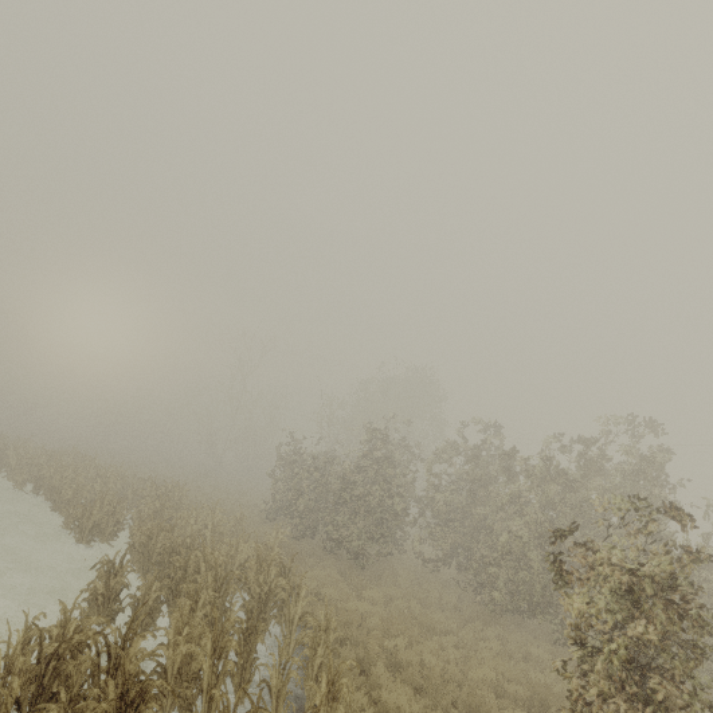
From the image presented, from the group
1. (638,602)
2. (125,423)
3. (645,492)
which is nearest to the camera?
(638,602)

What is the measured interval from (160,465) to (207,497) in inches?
667

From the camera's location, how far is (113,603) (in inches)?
360

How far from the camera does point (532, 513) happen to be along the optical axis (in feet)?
43.7

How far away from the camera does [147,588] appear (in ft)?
29.8

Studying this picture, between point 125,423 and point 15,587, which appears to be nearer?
point 15,587

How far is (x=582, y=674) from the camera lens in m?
6.30

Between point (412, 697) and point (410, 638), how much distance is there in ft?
11.0

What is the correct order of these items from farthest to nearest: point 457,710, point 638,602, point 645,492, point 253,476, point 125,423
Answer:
1. point 125,423
2. point 253,476
3. point 645,492
4. point 457,710
5. point 638,602

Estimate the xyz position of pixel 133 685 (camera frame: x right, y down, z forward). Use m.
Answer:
(-2.85, 4.22, 5.34)

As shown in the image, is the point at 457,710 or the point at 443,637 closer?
the point at 457,710

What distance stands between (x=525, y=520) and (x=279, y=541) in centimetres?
850

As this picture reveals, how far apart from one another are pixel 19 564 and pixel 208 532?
5407mm

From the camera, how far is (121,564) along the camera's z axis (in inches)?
366

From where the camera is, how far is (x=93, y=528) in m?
14.0

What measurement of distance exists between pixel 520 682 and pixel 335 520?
8636 millimetres

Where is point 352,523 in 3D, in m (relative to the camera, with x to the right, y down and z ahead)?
(-0.19, 7.10, 18.04)

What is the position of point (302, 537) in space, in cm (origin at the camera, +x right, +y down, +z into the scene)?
(-238, 806, 1876)

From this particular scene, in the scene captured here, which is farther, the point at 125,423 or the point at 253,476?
the point at 125,423

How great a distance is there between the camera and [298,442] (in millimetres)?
25201

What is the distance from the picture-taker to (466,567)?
1622cm

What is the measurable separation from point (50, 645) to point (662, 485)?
54.5 ft
